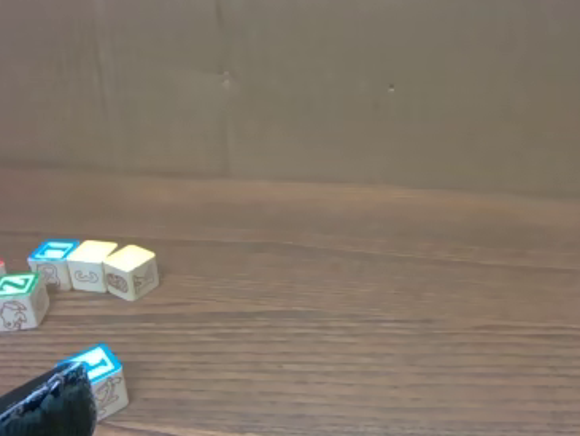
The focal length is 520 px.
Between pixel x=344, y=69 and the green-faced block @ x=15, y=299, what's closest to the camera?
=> green-faced block @ x=15, y=299
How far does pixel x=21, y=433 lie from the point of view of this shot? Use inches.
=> 3.1
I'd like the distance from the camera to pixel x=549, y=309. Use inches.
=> 15.9
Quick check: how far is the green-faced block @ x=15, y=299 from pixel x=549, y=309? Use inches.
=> 16.0
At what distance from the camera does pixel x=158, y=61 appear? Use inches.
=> 23.7
